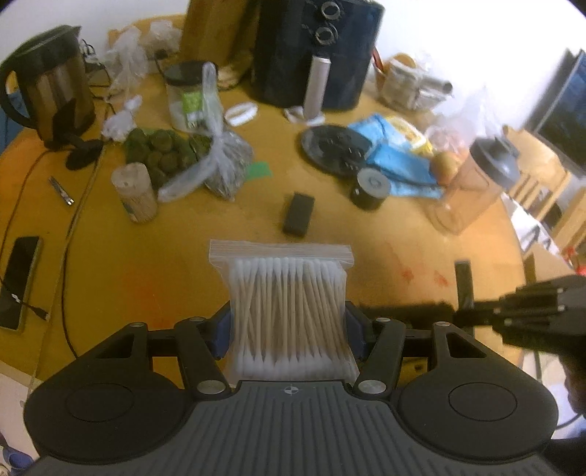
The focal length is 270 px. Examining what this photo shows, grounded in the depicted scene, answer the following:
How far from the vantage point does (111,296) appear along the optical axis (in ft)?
0.842

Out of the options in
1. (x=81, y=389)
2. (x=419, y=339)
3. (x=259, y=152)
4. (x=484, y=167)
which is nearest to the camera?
(x=81, y=389)

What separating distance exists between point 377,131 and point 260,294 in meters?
0.445

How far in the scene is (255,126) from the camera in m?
0.438

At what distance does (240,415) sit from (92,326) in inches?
11.05

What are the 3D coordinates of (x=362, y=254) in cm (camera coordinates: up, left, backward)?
(0.4, -9.4, -34.5)

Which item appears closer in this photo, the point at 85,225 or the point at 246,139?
the point at 85,225

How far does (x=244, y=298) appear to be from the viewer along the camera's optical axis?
0.420 ft

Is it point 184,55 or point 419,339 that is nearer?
point 419,339

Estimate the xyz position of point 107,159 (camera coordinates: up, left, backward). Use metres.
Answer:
(0.160, 0.299, -0.345)

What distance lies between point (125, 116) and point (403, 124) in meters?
0.518

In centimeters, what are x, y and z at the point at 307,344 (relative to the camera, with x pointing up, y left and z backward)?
(-4.0, -0.8, -12.0)

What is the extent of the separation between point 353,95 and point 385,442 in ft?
1.927

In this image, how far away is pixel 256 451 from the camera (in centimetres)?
4.3

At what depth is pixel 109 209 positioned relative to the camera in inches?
12.09

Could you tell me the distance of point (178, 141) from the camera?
34.0 cm

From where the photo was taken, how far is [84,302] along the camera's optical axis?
0.245 meters

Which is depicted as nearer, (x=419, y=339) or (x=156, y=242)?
(x=419, y=339)

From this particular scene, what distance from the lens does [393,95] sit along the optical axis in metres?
0.531

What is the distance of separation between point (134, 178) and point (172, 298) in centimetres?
14.1

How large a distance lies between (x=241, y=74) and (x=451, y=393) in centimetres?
67.1

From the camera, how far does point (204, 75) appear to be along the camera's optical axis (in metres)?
0.314

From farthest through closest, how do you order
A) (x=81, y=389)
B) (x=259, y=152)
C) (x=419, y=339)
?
(x=259, y=152) → (x=419, y=339) → (x=81, y=389)
